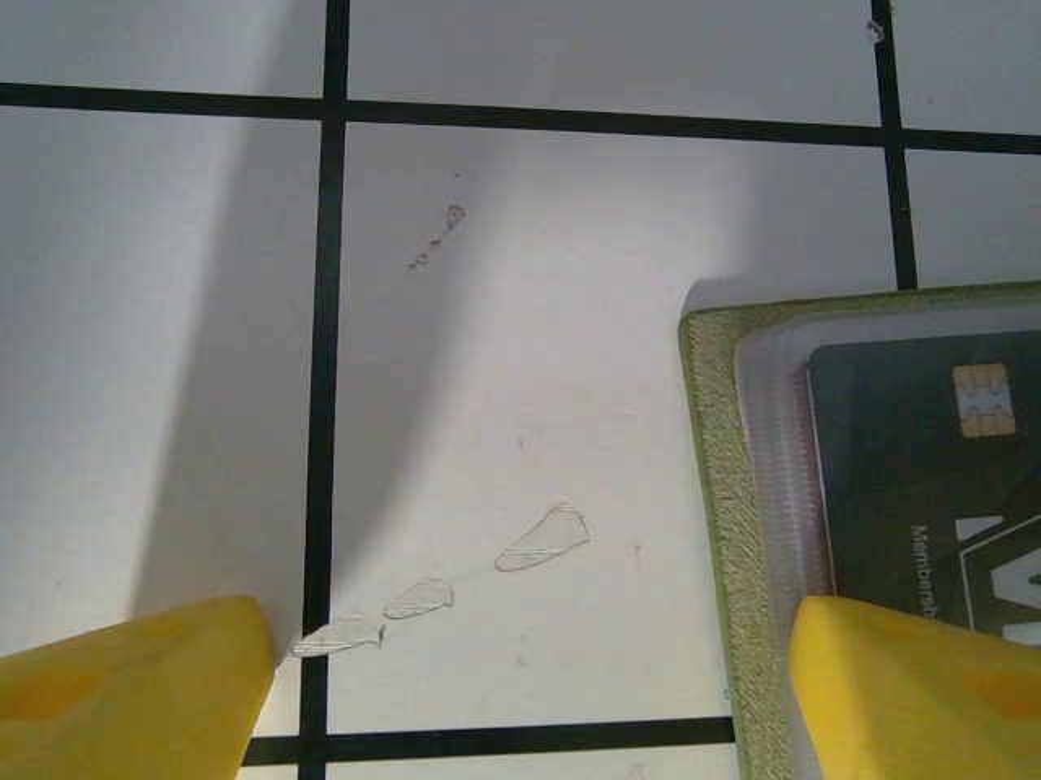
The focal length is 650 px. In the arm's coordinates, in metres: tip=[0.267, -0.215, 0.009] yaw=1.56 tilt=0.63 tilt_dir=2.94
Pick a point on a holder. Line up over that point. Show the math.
Holder: pixel (711, 488)
Where the gripper would land: (522, 621)
Gap right in the picture ≈ 0.030 m
Gap up in the picture ≈ 0.020 m
Picture right, in the arm's axes = (cos(yaw), sin(yaw)) = (cos(1.56), sin(1.56)) = (0.011, 1.000)
Picture up, in the arm's axes = (-sin(yaw), cos(yaw)) = (-1.000, 0.011)
Move = gap right × picture right + gap up × picture up = 0.030 × (0.011, 1.000) + 0.020 × (-1.000, 0.011) = (-0.020, 0.030) m
Goal = tip + move = (0.267, -0.215) + (-0.020, 0.030) = (0.247, -0.185) m
Distance to move = √((-0.020)² + 0.030²) = 0.036 m
Lined up to begin with (within 0.02 m)? 0.036 ≥ 0.02, so no
